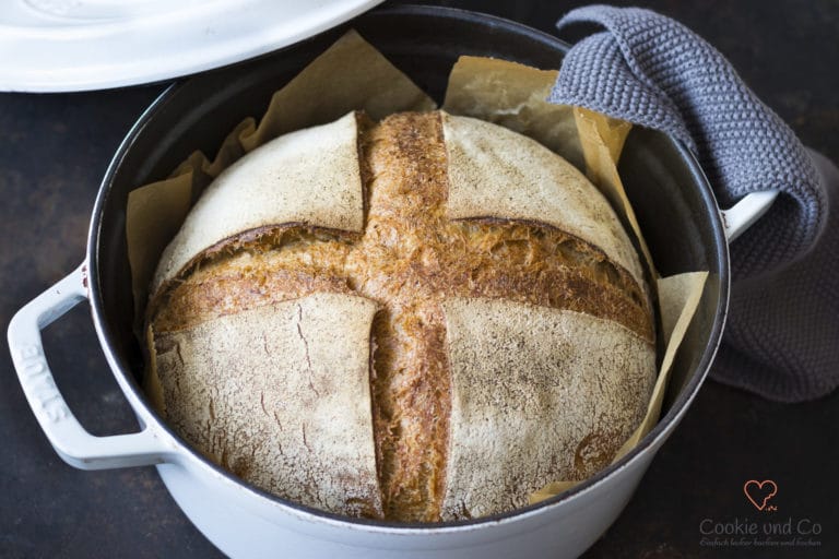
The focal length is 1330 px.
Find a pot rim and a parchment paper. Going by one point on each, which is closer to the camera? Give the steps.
Pot rim: pixel (378, 524), depth ≈ 48.2 cm
Parchment paper: pixel (392, 96), depth ≈ 66.5 cm
Depths: 48.2 < 66.5
Closer: pot rim
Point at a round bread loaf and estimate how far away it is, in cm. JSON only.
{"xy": [401, 321], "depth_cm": 54.7}
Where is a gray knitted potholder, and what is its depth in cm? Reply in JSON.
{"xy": [733, 169], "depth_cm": 58.5}
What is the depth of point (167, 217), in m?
0.615
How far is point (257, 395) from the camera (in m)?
0.536
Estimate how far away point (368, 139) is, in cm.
61.1
